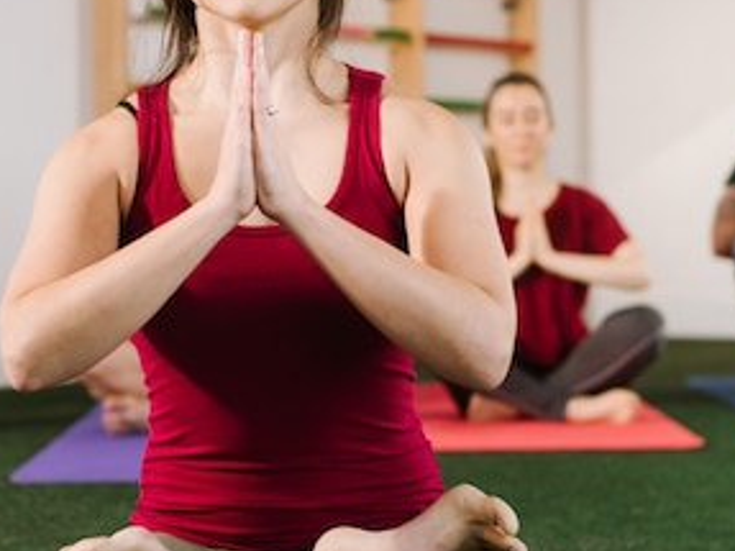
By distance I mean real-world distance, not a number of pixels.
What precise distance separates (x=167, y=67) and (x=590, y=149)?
5.65m

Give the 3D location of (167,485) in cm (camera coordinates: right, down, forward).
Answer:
(-21, 22, 149)

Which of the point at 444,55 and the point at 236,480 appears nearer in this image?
the point at 236,480

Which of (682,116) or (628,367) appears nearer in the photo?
(628,367)

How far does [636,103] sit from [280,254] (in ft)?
18.6

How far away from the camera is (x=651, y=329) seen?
11.8ft

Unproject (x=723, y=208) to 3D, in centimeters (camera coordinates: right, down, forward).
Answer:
(101, -19, 417)

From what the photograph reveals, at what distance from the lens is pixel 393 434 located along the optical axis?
4.90 ft

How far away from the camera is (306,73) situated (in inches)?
59.7

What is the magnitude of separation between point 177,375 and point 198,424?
0.05 metres

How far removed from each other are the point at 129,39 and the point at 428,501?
3641mm

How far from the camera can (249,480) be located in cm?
146

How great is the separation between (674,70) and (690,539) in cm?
471

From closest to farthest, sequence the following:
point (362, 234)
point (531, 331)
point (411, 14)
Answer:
point (362, 234) → point (531, 331) → point (411, 14)

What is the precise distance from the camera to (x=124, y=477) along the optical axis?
9.31 ft

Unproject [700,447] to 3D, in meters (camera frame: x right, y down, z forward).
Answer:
(0.74, 0.38, 3.28)

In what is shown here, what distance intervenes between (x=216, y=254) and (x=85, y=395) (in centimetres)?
309

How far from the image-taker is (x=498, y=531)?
4.81ft

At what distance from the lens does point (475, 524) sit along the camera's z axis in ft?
4.83

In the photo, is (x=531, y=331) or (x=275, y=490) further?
(x=531, y=331)

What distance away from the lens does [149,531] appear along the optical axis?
1.46 meters

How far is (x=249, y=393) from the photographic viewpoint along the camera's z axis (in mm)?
1442

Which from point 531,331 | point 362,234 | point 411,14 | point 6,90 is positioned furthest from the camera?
point 411,14
